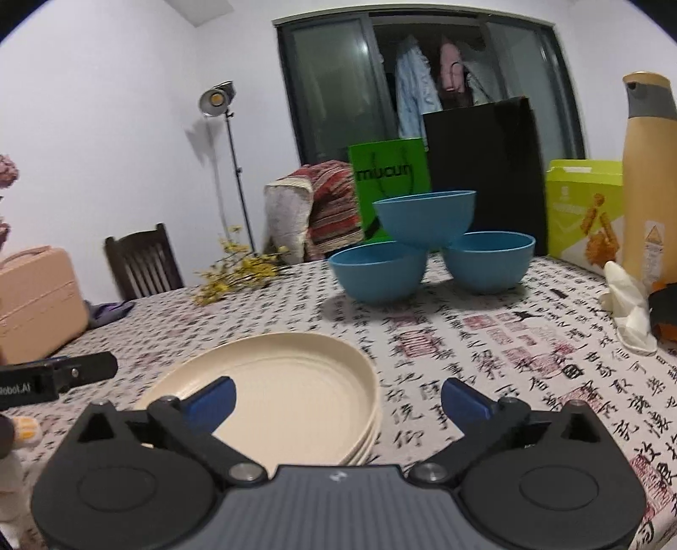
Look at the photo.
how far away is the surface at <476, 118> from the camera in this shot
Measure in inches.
Maybe 21.4 inches.
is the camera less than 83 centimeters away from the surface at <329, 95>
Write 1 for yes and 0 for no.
0
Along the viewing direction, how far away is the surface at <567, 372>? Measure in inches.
Looks like 9.0 inches.
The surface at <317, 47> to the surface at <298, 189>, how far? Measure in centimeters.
It comes to 158.0 centimeters.
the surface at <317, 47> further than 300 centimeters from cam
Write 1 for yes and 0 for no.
0
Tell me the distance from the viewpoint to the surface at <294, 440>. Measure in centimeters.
It's about 21.9 centimeters away.
